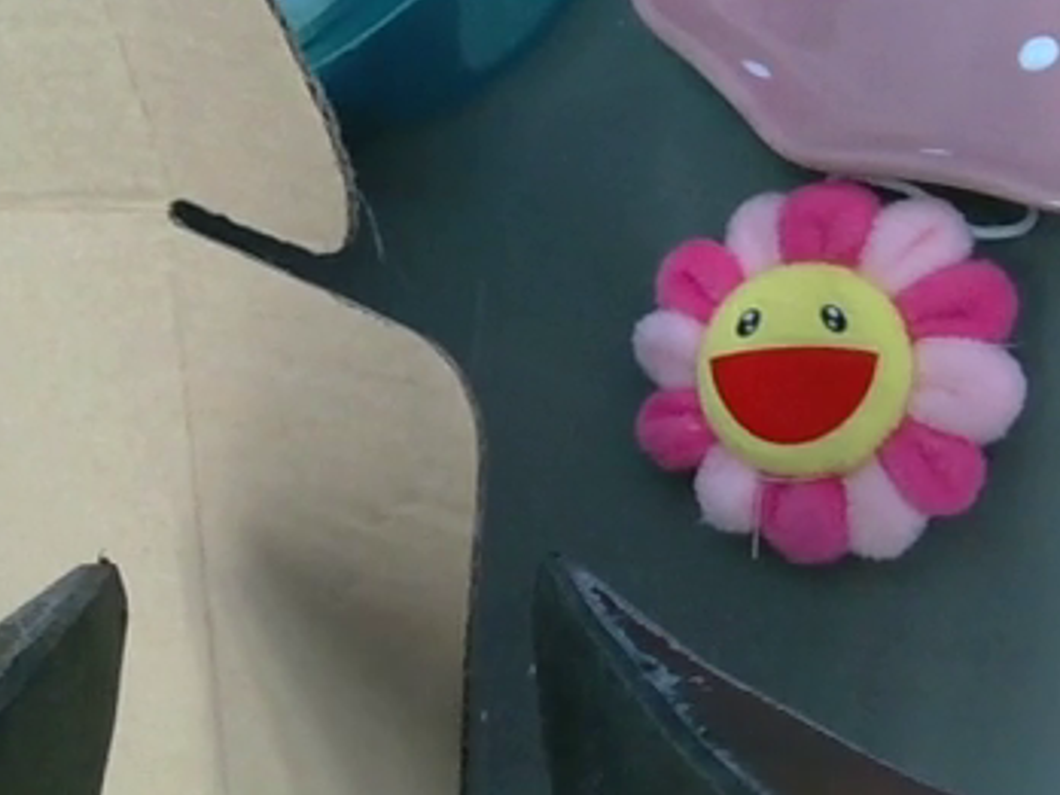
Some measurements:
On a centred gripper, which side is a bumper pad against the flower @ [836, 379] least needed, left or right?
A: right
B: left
B
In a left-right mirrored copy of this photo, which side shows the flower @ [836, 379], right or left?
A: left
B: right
A
